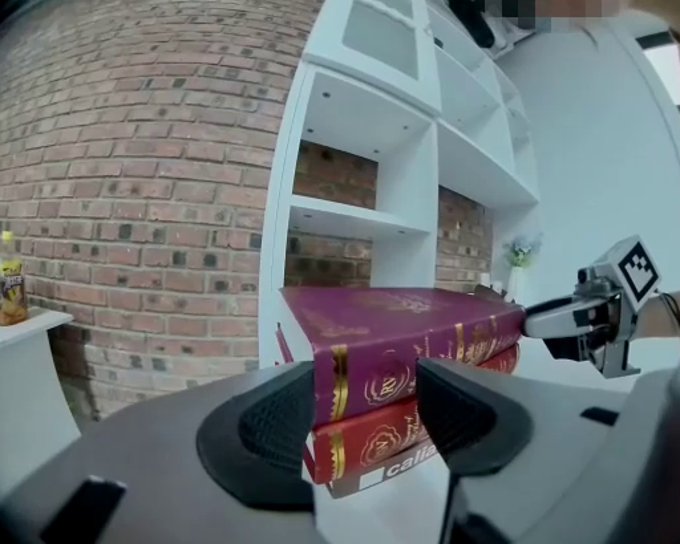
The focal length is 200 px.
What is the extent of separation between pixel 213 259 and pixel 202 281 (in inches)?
2.57

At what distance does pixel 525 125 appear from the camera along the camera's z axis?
0.518 m

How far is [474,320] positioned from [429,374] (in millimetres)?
71

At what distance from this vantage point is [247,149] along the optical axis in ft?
1.641

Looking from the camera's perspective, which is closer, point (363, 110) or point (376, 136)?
point (363, 110)

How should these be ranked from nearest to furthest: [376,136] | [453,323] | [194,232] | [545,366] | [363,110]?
[453,323] < [363,110] < [376,136] < [194,232] < [545,366]

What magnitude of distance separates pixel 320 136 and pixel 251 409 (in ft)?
1.799

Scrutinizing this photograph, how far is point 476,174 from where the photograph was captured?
0.533 metres

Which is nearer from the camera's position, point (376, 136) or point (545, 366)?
point (376, 136)

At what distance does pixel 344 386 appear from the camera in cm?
9.5

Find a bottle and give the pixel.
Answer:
[5,283]

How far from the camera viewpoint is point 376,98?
30.2 centimetres

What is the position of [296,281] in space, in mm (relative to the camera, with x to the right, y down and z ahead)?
(-123, 28, 571)

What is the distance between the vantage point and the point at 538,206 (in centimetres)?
59.2

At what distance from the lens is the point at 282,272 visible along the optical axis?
0.261 m

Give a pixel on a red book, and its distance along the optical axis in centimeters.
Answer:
(375, 435), 10.3 centimeters

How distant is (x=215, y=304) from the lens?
50.4 centimetres

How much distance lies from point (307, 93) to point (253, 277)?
444mm

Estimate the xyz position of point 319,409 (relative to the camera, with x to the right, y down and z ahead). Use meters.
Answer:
(-0.012, 0.071, 0.093)
